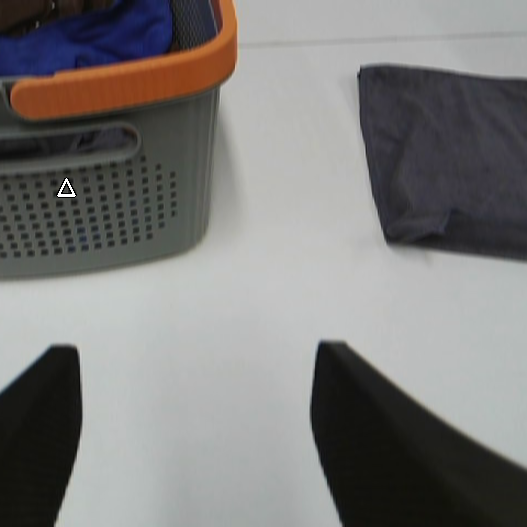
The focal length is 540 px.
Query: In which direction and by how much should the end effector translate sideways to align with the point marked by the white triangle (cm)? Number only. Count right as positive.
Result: -8.3
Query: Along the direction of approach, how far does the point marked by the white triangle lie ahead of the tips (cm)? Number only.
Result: 25.8
